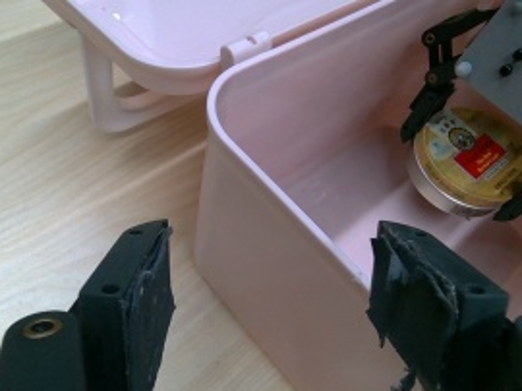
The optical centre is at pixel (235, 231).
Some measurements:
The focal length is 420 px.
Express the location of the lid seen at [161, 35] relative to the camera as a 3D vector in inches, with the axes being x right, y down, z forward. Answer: -1.5, -3.8, 8.2
